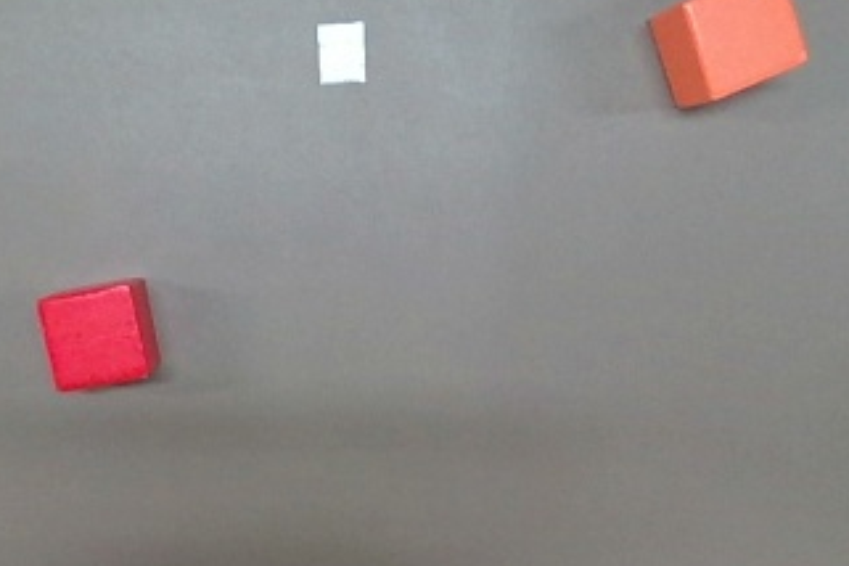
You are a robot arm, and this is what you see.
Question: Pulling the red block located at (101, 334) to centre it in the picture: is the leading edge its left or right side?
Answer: right

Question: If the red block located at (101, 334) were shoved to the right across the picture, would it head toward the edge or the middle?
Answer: the middle

